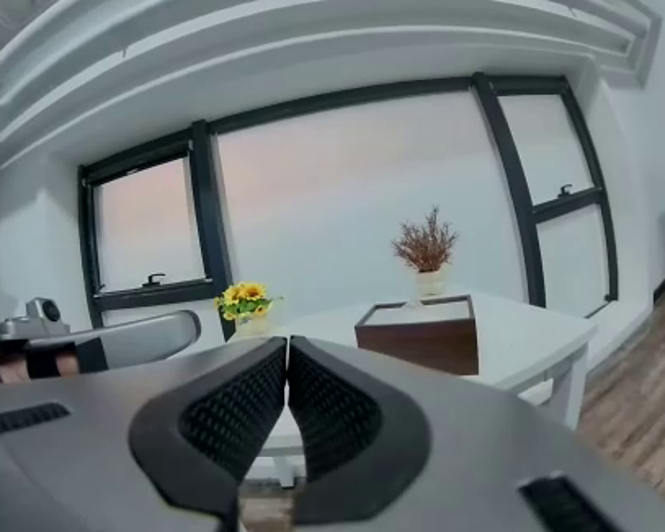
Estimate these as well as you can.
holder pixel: (420, 335)
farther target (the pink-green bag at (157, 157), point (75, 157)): pink-green bag not visible
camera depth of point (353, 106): 120.5 centimetres
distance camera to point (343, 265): 126.9 centimetres
